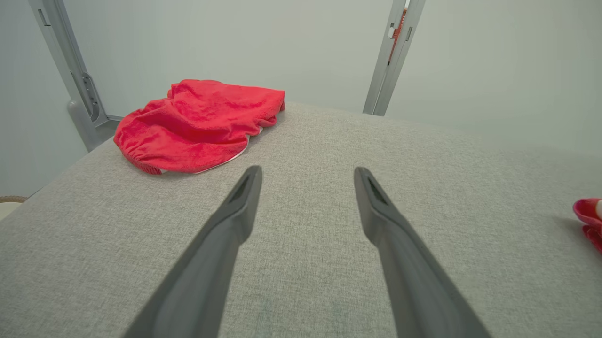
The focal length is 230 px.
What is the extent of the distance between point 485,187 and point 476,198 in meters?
0.03

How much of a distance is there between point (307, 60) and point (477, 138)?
480mm

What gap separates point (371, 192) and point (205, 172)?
8.31 inches

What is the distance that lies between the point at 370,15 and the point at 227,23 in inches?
15.66

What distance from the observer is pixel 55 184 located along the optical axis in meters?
0.23

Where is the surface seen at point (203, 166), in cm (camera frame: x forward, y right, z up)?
(24.7, -10.4, -0.5)

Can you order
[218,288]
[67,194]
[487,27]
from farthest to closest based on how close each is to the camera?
[487,27] > [67,194] > [218,288]

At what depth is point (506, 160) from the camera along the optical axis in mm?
340

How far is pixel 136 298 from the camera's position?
15.5 cm

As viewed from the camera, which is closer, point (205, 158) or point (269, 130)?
point (205, 158)

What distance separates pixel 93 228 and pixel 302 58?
63.6cm

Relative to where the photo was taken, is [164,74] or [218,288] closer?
[218,288]

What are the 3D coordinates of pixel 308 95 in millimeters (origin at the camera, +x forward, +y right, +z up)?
(740, 27, 215)

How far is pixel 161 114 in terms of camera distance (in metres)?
0.25

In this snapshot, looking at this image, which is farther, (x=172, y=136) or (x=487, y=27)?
(x=487, y=27)

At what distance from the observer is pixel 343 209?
0.23 m

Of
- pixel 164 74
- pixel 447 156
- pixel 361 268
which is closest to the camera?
pixel 361 268

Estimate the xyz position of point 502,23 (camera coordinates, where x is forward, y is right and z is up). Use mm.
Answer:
(557, 515, 354)

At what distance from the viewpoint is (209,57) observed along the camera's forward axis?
712 millimetres

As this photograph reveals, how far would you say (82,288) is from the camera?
155 millimetres

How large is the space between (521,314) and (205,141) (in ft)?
1.08

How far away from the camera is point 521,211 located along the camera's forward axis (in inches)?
9.82

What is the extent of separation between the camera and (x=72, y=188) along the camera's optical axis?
228 millimetres
